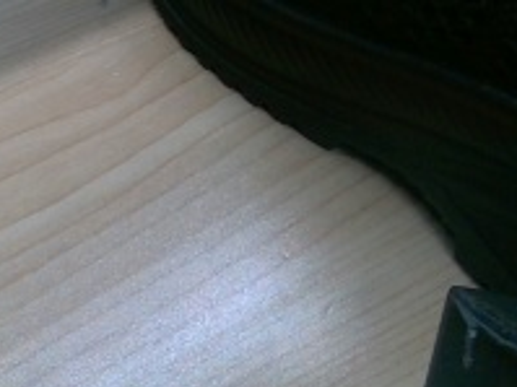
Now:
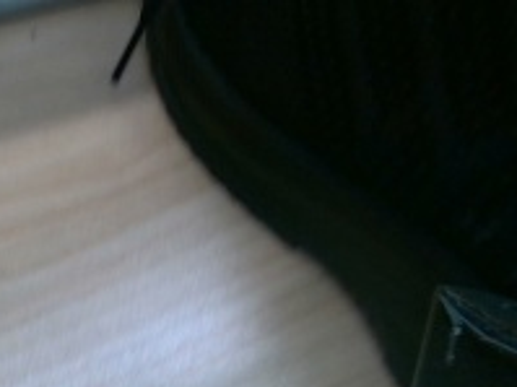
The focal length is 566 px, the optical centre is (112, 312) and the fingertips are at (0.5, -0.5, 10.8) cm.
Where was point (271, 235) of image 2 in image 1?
[298, 137]
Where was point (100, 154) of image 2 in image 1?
[97, 78]
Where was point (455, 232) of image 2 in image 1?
out of view
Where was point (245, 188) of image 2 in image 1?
[262, 90]
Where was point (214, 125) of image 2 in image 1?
[219, 20]
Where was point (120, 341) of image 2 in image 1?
[144, 274]
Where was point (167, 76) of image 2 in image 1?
out of view
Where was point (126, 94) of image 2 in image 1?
[117, 11]
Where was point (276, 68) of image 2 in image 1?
out of view
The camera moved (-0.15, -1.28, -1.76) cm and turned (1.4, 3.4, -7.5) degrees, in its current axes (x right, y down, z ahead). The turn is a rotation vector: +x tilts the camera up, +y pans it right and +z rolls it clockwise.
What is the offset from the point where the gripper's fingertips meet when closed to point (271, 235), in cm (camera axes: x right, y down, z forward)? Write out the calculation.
Same point in image 1: (298, 137)
Lens distortion: small
With the camera's turn undone = (298, 137) rotated by (-1.4, -3.4, 7.5) degrees = (280, 178)
Parallax in y = 178 - 235 = -57 px
Pixels from centre = 178 - 312 = -134 px
Depth = (focal length * move down - pixels from centre * move ahead) / parallax = (566 * (-1.28) - (-134) * (-1.76)) / (-57) = (-724.48 - 235.84) / (-57) = -960.32 / (-57) = 16.8 cm
Right of the camera = (x - centre x) * depth / focal length = (271 - 112) * 16.8 / 566 = 4.7 cm
Down from the camera = (y - centre y) * depth / focal length = (235 - 312) * 16.8 / 566 = -2.3 cm
From the fingertips = (right, down, depth) - fingertips = (4.7, -2.3, 16.8) - (0.5, -0.5, 10.8) = (4.2, -1.8, 6.0) cm
Between the fingers? no
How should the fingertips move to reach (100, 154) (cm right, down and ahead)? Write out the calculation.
Same point in image 1: (97, 78)
Lens distortion: small
With the camera's turn undone = (97, 78) rotated by (-1.4, -3.4, 7.5) degrees = (93, 91)
Parallax in y = 91 - 154 = -63 px
Pixels from centre = 91 - 312 = -221 px
Depth = (focal length * move down - pixels from centre * move ahead) / parallax = (566 * (-1.28) - (-221) * (-1.76)) / (-63) = (-724.48 - 388.96) / (-63) = -1113.44 / (-63) = 17.7 cm
Right of the camera = (x - centre x) * depth / focal length = (100 - 112) * 17.7 / 566 = -0.4 cm
Down from the camera = (y - centre y) * depth / focal length = (154 - 312) * 17.7 / 566 = -4.9 cm
From the fingertips = (right, down, depth) - fingertips = (-0.4, -4.9, 17.7) - (0.5, -0.5, 10.8) = (-0.9, -4.4, 6.9) cm
Between the fingers? no
